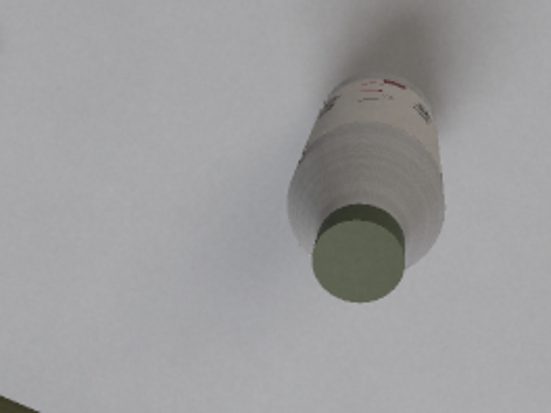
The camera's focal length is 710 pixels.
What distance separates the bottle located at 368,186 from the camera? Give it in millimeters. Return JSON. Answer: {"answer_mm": 238}
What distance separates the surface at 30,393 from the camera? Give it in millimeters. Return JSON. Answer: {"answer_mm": 455}
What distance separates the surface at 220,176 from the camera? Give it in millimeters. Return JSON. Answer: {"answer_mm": 375}
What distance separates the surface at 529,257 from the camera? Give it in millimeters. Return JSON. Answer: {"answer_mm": 363}
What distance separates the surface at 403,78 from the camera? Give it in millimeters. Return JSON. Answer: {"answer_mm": 337}
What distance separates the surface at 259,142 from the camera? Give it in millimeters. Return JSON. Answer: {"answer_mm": 364}
